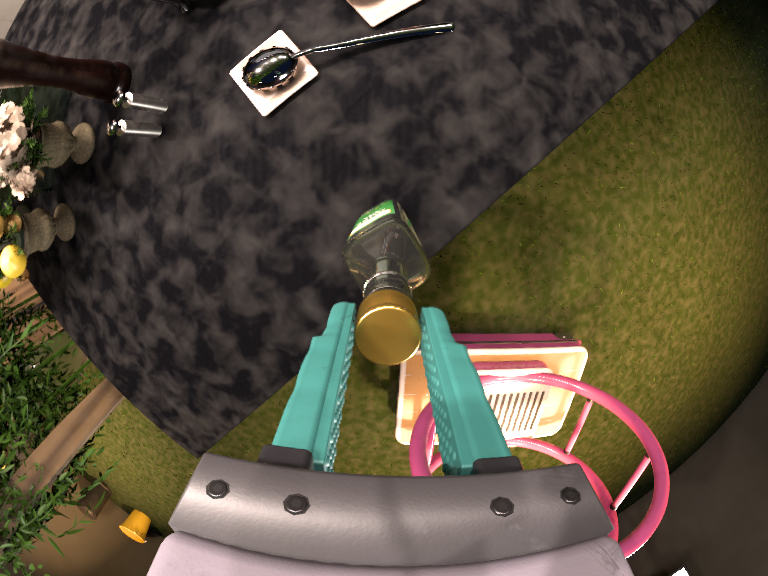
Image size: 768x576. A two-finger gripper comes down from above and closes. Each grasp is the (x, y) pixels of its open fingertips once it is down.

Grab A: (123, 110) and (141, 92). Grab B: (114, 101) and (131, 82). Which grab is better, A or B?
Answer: A

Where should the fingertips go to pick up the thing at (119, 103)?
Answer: [[127, 116], [136, 85]]

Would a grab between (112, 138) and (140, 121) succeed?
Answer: Yes

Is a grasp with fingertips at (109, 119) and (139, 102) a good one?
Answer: No

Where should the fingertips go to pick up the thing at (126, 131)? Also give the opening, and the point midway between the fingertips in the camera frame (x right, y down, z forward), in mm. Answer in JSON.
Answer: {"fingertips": [[123, 143], [128, 113]], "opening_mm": 43, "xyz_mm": [-354, -219, 321]}

